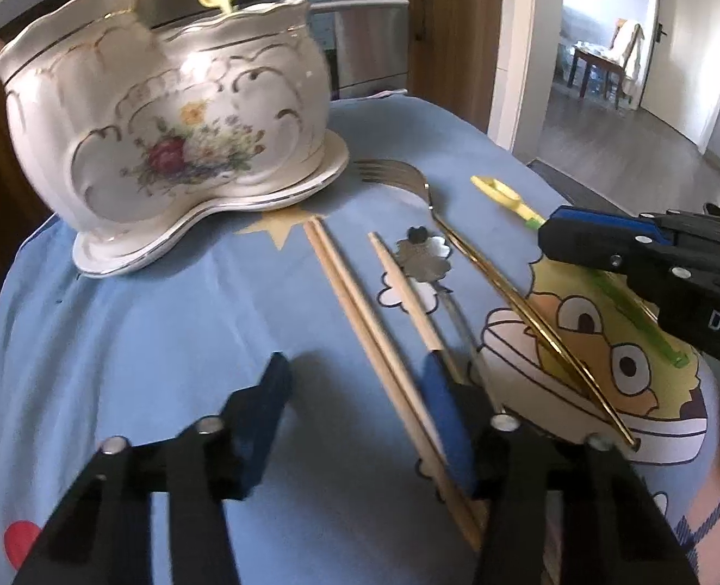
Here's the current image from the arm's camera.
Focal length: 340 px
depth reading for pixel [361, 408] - 12 centimetres
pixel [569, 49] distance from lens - 199 centimetres
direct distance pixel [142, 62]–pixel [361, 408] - 17 centimetres
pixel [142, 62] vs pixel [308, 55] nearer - pixel [142, 62]
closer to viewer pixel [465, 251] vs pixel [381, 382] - pixel [381, 382]
